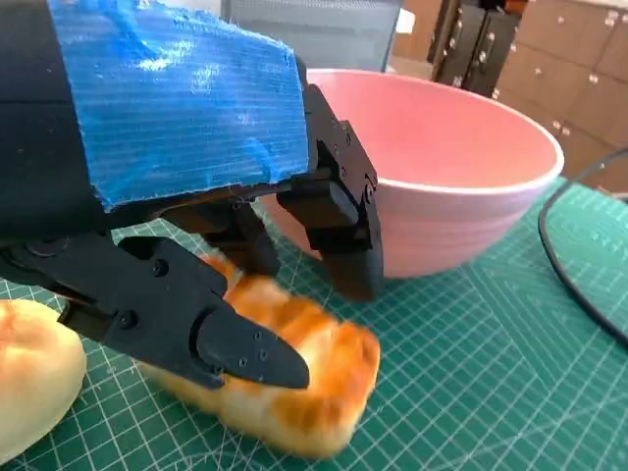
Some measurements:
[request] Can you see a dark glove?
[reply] no
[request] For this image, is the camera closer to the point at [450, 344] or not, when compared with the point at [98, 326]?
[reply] no
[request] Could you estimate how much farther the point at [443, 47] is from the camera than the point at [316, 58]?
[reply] 199.1 centimeters
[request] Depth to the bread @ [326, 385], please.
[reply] 14.2 centimeters
